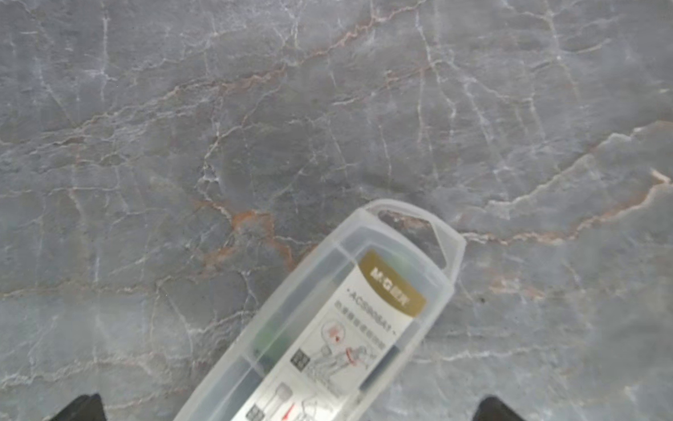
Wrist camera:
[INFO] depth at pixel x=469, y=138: 148 mm
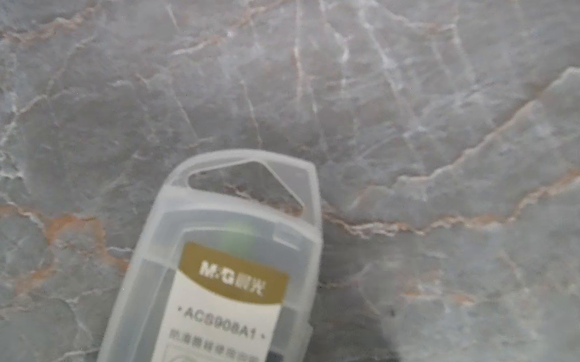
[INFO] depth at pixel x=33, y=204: 89 mm
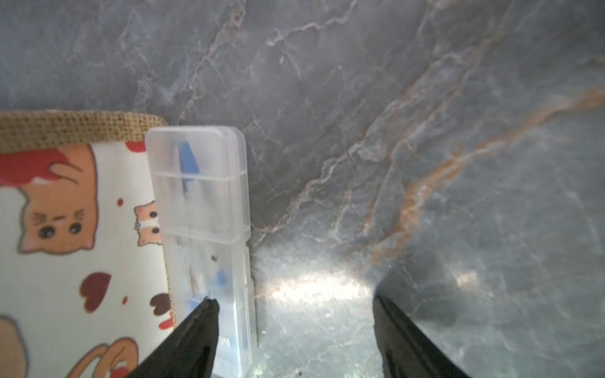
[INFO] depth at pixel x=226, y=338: 114 mm
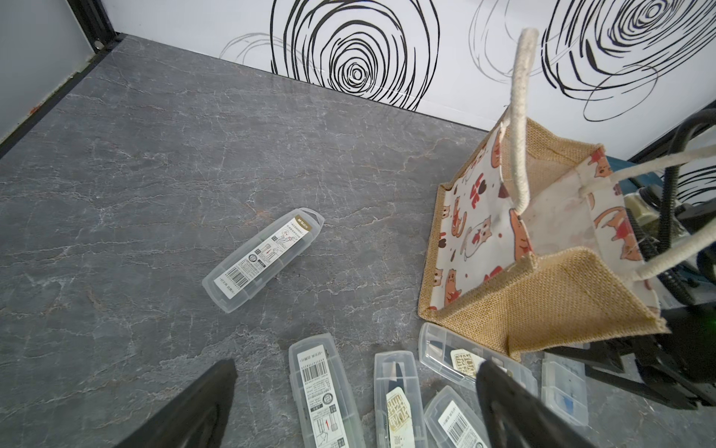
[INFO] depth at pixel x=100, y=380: 197 mm
